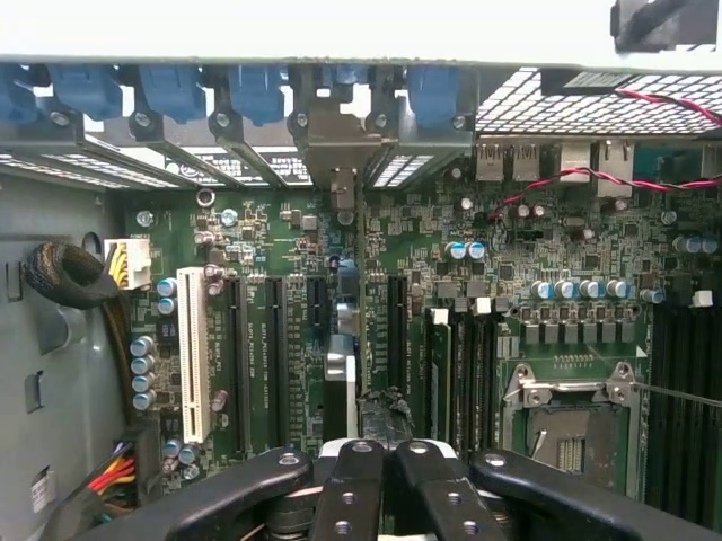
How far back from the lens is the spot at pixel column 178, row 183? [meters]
0.197 meters.
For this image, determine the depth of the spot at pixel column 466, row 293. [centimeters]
22.6 centimeters.
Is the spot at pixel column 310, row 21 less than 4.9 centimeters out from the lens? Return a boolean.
False
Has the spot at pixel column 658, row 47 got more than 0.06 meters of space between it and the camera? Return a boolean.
True
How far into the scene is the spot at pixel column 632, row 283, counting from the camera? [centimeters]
23.3 centimeters.
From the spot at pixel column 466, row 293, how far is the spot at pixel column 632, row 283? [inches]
3.6 inches.
